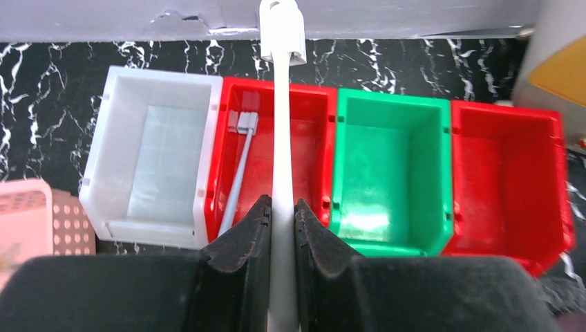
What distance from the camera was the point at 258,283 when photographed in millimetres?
72

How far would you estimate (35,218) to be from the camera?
1.127 feet

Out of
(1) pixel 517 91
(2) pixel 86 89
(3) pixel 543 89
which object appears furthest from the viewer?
(2) pixel 86 89

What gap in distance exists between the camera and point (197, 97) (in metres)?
0.344

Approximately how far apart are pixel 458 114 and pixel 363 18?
188mm

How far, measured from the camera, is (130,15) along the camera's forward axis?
375mm

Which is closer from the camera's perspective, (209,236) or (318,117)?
(209,236)

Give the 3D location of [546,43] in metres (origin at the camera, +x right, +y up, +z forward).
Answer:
(0.252, 0.122, 0.288)

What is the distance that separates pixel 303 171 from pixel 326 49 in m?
0.175

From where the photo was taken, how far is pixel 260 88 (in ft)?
1.017

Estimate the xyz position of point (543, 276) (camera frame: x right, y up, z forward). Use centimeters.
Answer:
(31.0, -13.0, 35.7)

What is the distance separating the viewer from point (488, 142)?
0.383 metres

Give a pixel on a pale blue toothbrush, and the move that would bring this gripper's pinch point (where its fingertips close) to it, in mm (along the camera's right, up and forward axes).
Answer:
(238, 181), offset (-52, 4, 179)

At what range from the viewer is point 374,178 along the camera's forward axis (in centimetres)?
37.2

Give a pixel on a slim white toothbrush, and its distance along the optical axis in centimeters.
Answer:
(281, 104), 14.4 centimeters

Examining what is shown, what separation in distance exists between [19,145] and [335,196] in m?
0.393

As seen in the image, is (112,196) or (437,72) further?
(437,72)

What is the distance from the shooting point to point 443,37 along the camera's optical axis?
1.381 ft

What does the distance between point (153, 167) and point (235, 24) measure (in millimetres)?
219
